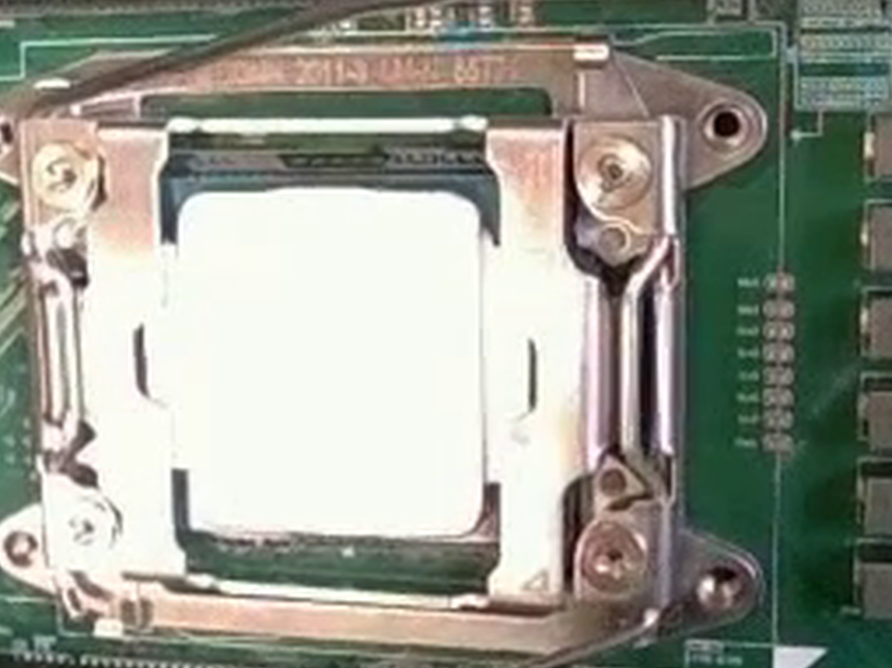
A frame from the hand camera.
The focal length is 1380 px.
(1) Would a robot that believes the socket is further right than the cpu in this view be mistaken?
Solution: yes
(2) From the camera's perspective, is 'to the left of the cpu' a wrong description of where the socket is?
Solution: no
